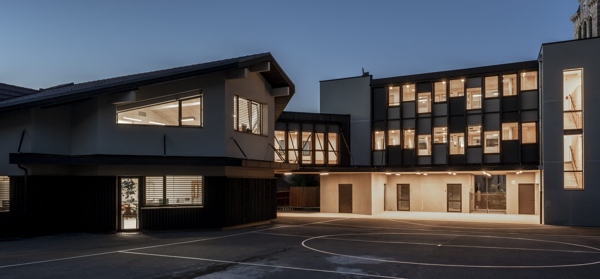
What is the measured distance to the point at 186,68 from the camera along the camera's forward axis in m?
20.7

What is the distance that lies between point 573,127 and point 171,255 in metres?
22.1

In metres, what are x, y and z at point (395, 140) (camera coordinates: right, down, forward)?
(6.65, 0.08, 30.98)

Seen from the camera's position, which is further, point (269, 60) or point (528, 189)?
point (528, 189)

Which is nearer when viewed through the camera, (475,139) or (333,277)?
(333,277)

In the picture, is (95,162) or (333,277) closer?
(333,277)

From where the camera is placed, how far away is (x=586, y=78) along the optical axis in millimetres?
23609

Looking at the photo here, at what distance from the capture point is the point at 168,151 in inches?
736

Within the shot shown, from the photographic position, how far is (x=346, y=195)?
30.8 m

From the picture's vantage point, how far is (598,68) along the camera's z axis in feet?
77.0

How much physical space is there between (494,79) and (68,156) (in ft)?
79.9

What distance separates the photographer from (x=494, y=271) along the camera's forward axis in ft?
34.7

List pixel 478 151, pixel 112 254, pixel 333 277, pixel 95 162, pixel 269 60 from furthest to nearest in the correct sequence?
pixel 478 151, pixel 269 60, pixel 95 162, pixel 112 254, pixel 333 277

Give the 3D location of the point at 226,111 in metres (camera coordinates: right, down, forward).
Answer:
(-3.22, -1.23, 19.44)

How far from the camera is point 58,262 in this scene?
11320 millimetres

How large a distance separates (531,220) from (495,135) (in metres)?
5.51

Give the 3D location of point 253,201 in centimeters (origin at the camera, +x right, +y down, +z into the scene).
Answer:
(-230, 306, 2188)

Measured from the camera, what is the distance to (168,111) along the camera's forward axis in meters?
19.0

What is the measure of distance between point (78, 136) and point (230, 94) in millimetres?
6573

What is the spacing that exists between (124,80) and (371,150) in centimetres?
1867

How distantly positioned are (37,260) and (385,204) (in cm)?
2590

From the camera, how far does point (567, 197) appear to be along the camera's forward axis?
77.3ft

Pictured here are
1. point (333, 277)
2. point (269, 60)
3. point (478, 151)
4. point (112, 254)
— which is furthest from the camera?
point (478, 151)
